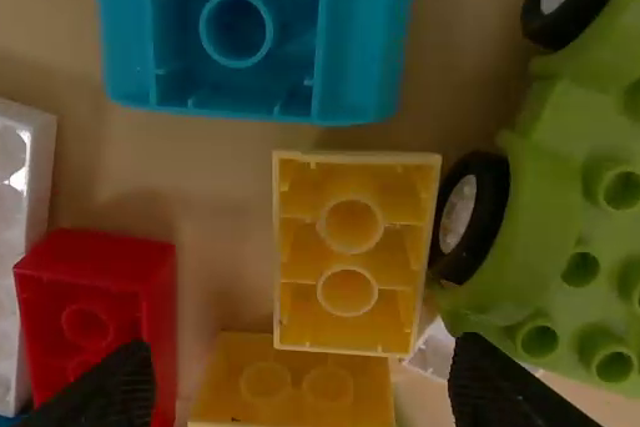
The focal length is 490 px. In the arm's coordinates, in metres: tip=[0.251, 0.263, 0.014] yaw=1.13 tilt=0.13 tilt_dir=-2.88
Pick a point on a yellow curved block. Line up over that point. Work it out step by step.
Yellow curved block: at (293, 413)
Going straight down, the gripper lands at: (309, 313)
Error right in the image ≈ -0.004 m
Error up in the image ≈ -0.027 m
Image right, in the arm's axes = (cos(yaw), sin(yaw)) = (cos(1.13), sin(1.13)) = (0.427, 0.904)
Image up, in the arm's axes = (-sin(yaw), cos(yaw)) = (-0.904, 0.427)
Move = error right * image right + error up * image up = -0.004 * (0.427, 0.904) + (-0.027) * (-0.904, 0.427) = (0.023, -0.015) m
Goal = tip + move = (0.251, 0.263) + (0.023, -0.015) = (0.274, 0.248) m
Distance to move = sqrt(0.023^2 + (-0.015)^2) = 0.027 m
Lined up before moving (within 0.02 m)? 0.027 >= 0.02, so no
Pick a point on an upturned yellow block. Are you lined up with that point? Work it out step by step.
Upturned yellow block: at (347, 255)
Going straight down, the gripper lands at: (309, 313)
Error right in the image ≈ 0.007 m
Error up in the image ≈ 0.015 m
Image right, in the arm's axes = (cos(yaw), sin(yaw)) = (cos(1.13), sin(1.13)) = (0.427, 0.904)
Image up, in the arm's axes = (-sin(yaw), cos(yaw)) = (-0.904, 0.427)
Move = error right * image right + error up * image up = 0.007 * (0.427, 0.904) + 0.015 * (-0.904, 0.427) = (-0.011, 0.013) m
Goal = tip + move = (0.251, 0.263) + (-0.011, 0.013) = (0.240, 0.276) m
Distance to move = sqrt((-0.011)^2 + 0.013^2) = 0.017 m
Lined up (within 0.02 m)? 0.017 < 0.02, so yes
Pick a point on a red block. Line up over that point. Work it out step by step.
Red block: at (97, 314)
Going straight down, the gripper lands at: (309, 313)
Error right in the image ≈ -0.051 m
Error up in the image ≈ -0.003 m
Image right, in the arm's axes = (cos(yaw), sin(yaw)) = (cos(1.13), sin(1.13)) = (0.427, 0.904)
Image up, in the arm's axes = (-sin(yaw), cos(yaw)) = (-0.904, 0.427)
Move = error right * image right + error up * image up = -0.051 * (0.427, 0.904) + (-0.003) * (-0.904, 0.427) = (-0.019, -0.047) m
Goal = tip + move = (0.251, 0.263) + (-0.019, -0.047) = (0.232, 0.216) m
Distance to move = sqrt((-0.019)^2 + (-0.047)^2) = 0.051 m
Lined up before moving (within 0.02 m)? 0.051 >= 0.02, so no
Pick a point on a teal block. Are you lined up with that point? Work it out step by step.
Teal block: at (255, 23)
Going straight down, the gripper lands at: (309, 313)
Error right in the image ≈ -0.011 m
Error up in the image ≈ 0.062 m
Image right, in the arm's axes = (cos(yaw), sin(yaw)) = (cos(1.13), sin(1.13)) = (0.427, 0.904)
Image up, in the arm's axes = (-sin(yaw), cos(yaw)) = (-0.904, 0.427)
Move = error right * image right + error up * image up = -0.011 * (0.427, 0.904) + 0.062 * (-0.904, 0.427) = (-0.061, 0.017) m
Goal = tip + move = (0.251, 0.263) + (-0.061, 0.017) = (0.190, 0.280) m
Distance to move = sqrt((-0.061)^2 + 0.017^2) = 0.063 m
Lined up (within 0.02 m)? 0.063 >= 0.02, so no
